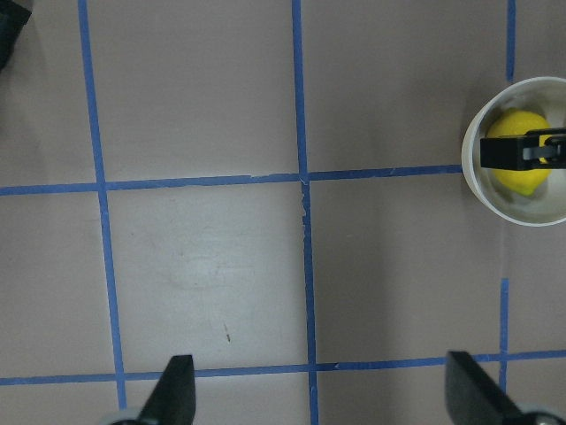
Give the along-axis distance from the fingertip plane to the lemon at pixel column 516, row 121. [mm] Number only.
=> 286
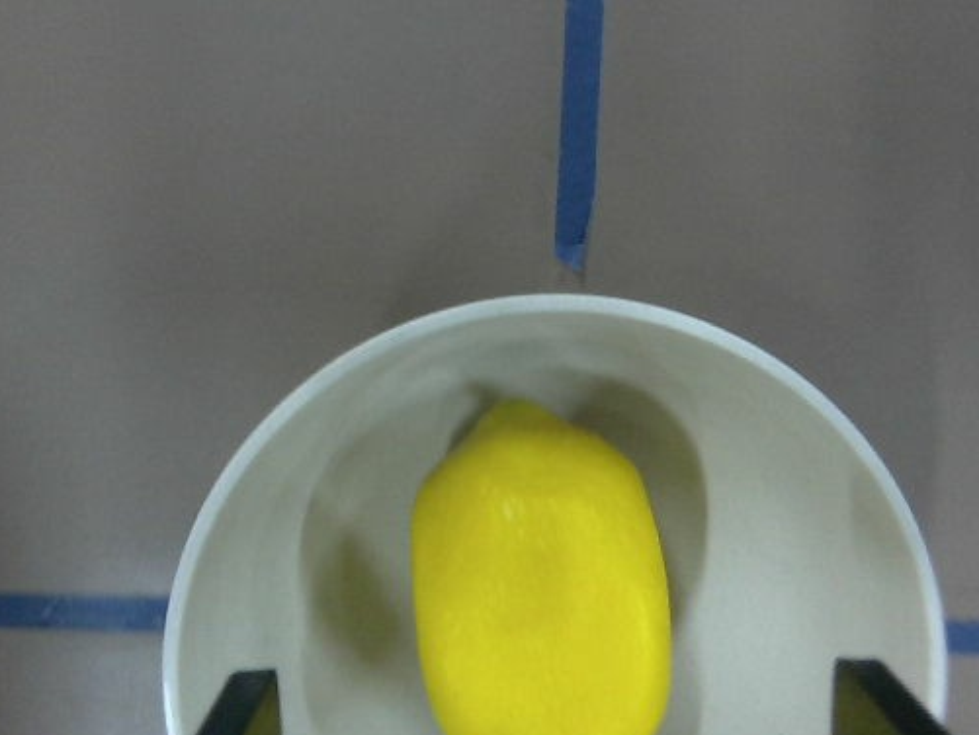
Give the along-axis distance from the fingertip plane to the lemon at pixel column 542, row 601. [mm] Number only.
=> 27
